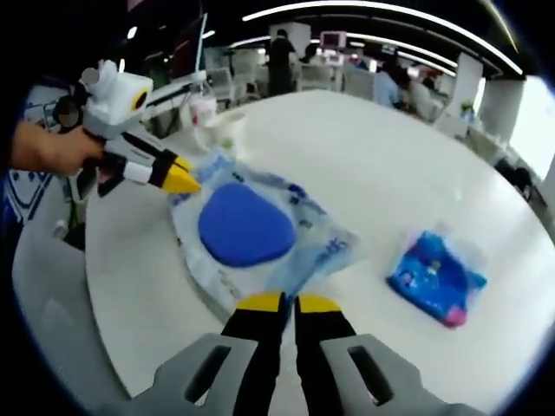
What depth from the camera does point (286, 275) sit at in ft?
0.428

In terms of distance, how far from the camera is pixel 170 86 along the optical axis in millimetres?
481

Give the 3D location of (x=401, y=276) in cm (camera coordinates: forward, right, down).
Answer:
(16.1, 12.5, 7.1)

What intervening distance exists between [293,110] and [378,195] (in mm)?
439

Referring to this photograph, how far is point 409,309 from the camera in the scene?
14.4 cm

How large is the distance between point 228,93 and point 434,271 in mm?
2845

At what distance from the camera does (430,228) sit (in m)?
0.217

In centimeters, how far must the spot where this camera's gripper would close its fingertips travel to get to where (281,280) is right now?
1.6

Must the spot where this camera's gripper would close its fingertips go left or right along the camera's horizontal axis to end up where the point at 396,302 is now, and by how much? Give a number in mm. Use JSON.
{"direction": "right", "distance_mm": 106}

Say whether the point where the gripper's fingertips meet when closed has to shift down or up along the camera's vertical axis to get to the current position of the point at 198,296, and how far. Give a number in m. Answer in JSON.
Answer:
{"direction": "down", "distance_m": 0.034}

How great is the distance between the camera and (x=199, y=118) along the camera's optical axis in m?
0.301

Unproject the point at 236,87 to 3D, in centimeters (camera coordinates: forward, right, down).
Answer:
(223.7, -74.9, -184.9)

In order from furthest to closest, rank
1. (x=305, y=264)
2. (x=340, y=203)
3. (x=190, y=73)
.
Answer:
(x=190, y=73), (x=340, y=203), (x=305, y=264)

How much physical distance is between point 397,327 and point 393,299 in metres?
0.032

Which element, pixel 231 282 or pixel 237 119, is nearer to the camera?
pixel 231 282

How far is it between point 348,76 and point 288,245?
7.655 feet

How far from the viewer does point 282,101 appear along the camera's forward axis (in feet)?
2.099

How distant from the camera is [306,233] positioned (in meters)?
0.149

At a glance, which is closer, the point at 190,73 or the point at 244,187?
the point at 244,187

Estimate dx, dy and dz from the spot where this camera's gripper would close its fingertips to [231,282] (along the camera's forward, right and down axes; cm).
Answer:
(0.5, -5.5, 0.1)

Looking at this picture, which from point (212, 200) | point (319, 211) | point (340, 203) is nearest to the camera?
point (319, 211)

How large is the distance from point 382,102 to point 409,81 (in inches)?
19.46

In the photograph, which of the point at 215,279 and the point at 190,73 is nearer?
the point at 215,279

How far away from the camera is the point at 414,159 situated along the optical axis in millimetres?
355

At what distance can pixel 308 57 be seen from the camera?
1897 mm

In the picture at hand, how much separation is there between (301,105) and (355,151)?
1.221 feet

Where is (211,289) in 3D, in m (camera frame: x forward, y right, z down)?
(0.132, -0.061, 0.064)
